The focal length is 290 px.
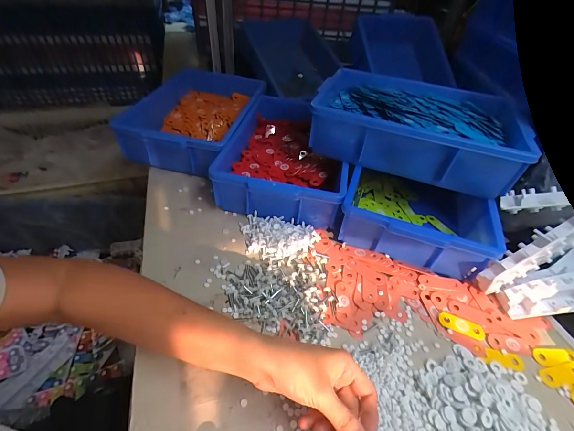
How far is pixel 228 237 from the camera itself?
526mm

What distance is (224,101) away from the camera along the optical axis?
78.7 cm

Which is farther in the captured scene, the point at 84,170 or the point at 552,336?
the point at 84,170

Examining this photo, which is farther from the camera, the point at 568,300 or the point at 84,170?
the point at 84,170

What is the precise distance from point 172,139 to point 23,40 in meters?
1.011

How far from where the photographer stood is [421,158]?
1.635 ft

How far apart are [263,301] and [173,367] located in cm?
14.0

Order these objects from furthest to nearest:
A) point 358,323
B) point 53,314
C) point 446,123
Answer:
point 446,123
point 358,323
point 53,314

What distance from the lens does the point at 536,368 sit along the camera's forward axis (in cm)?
39.9

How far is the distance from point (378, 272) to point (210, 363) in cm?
30.1

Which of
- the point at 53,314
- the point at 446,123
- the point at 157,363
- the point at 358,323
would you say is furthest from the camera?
the point at 446,123

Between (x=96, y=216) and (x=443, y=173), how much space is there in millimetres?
1013

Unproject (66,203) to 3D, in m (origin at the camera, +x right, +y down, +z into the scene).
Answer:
(-0.705, -0.037, 0.926)

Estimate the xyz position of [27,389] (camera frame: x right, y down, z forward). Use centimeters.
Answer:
(-64.5, 43.3, 72.1)

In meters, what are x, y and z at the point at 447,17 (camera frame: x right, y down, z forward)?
(0.565, -0.694, 1.018)

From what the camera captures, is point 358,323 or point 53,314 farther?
point 358,323

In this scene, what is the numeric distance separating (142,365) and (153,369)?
1.4cm

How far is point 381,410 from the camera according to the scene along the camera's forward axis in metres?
0.345

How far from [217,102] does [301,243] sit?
49.3 centimetres

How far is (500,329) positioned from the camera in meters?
0.432

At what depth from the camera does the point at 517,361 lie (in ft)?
1.324

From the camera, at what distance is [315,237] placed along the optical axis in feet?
1.744

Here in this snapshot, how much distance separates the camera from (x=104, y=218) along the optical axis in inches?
38.01
